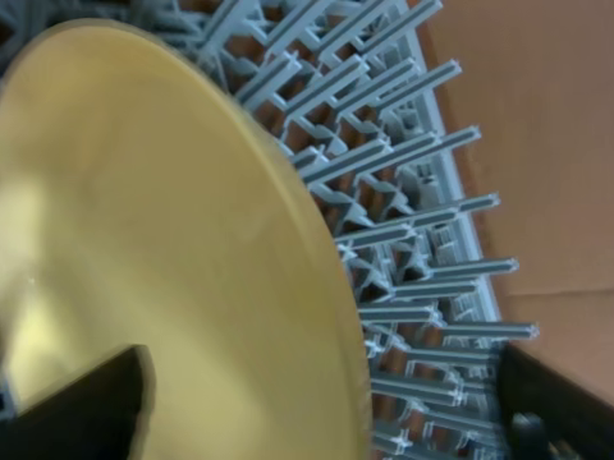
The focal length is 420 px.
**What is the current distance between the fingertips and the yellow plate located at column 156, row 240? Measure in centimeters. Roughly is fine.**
roughly 7 centimeters

